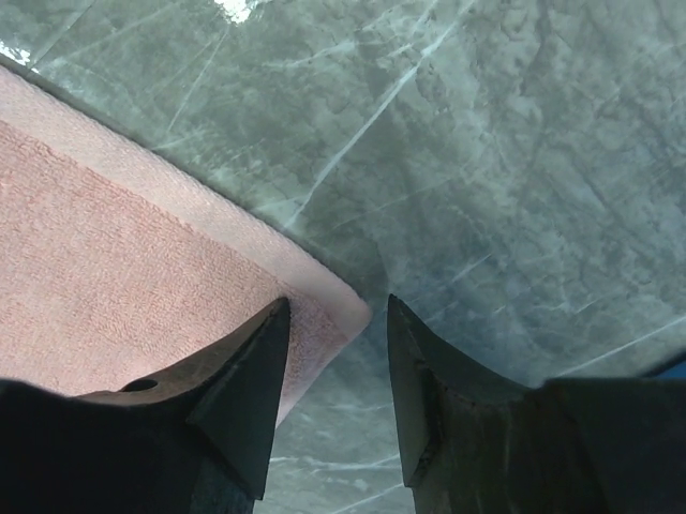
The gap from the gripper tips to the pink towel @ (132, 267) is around 6.9 cm.
